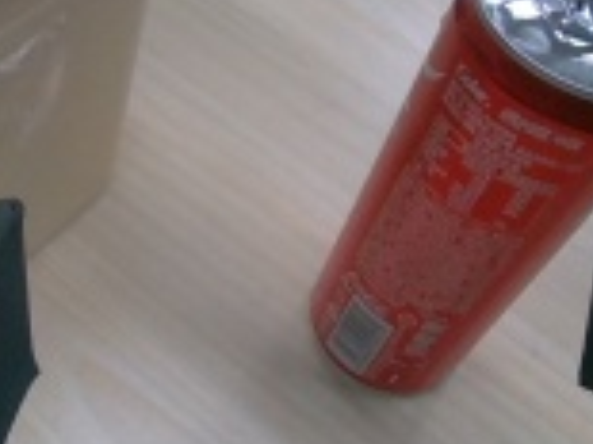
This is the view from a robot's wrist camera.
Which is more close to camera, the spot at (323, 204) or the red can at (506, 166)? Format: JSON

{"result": "red can at (506, 166)"}

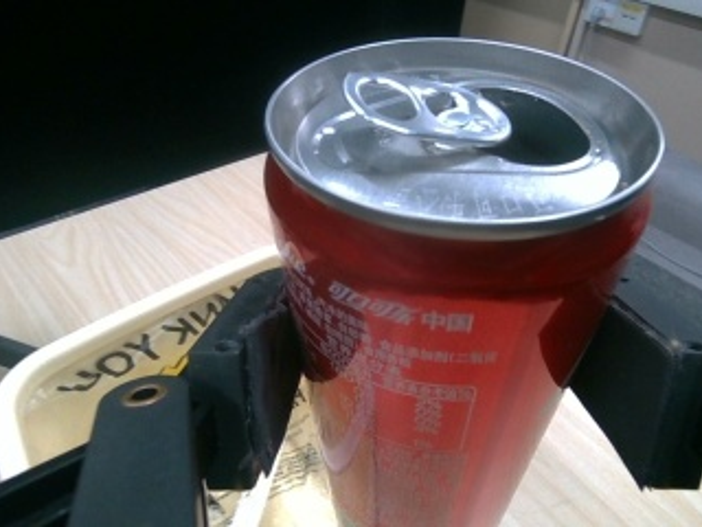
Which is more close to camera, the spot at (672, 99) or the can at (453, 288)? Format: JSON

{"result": "can at (453, 288)"}

